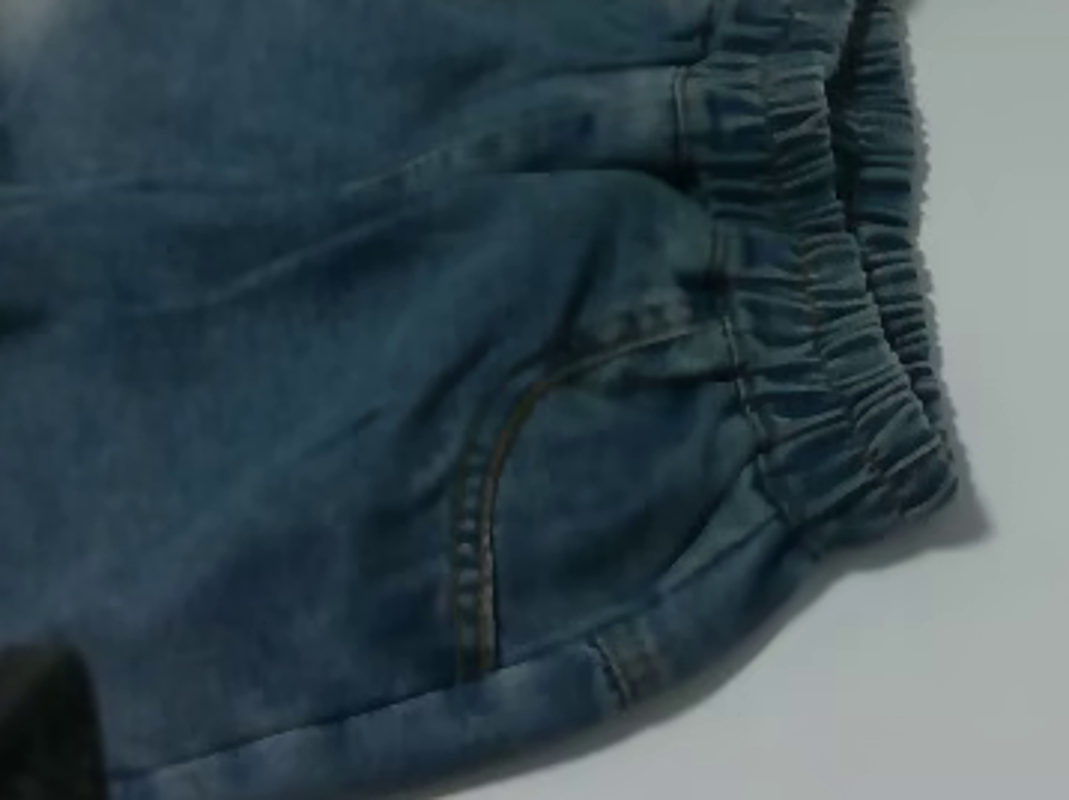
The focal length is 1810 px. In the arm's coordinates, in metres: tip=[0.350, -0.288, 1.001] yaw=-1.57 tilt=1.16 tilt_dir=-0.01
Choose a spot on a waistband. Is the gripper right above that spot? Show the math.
Waistband: pixel (816, 291)
Going straight down, the gripper lands: below the image
Gap right in the image ≈ 0.037 m
Gap up in the image ≈ 0.264 m
Image right, in the arm's axes = (cos(yaw), sin(yaw)) = (cos(-1.57), sin(-1.57)) = (0.001, -1.000)
Image up, in the arm's axes = (-sin(yaw), cos(yaw)) = (1.000, 0.001)
Move = gap right × image right + gap up × image up = 0.037 × (0.001, -1.000) + 0.264 × (1.000, 0.001) = (0.264, -0.037) m
Goal = tip + move = (0.350, -0.288) + (0.264, -0.037) = (0.614, -0.325) m
Length of the move = √(0.264² + (-0.037)²) = 0.267 m
Lined up (within 0.02 m)? 0.267 ≥ 0.02, so no
